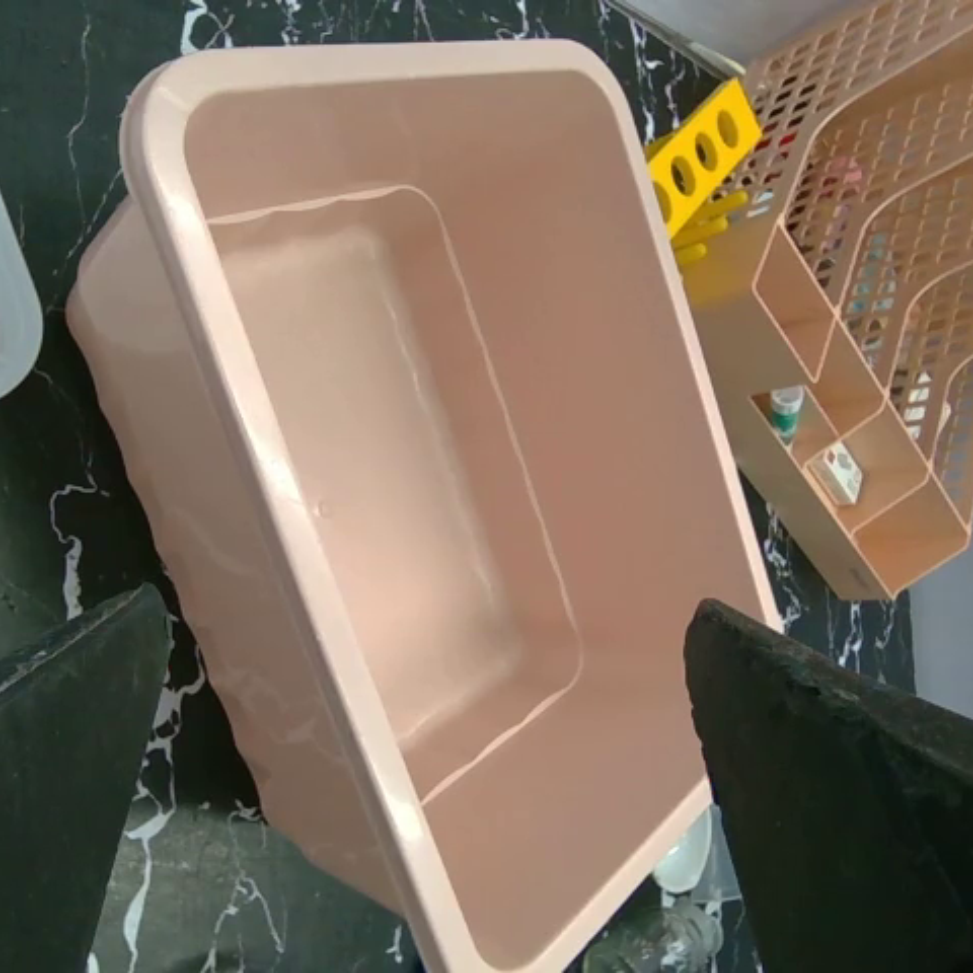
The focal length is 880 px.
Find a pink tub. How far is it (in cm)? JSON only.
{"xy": [380, 309], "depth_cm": 43.5}
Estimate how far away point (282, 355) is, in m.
0.40
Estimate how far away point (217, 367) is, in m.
0.22
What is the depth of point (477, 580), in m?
0.46
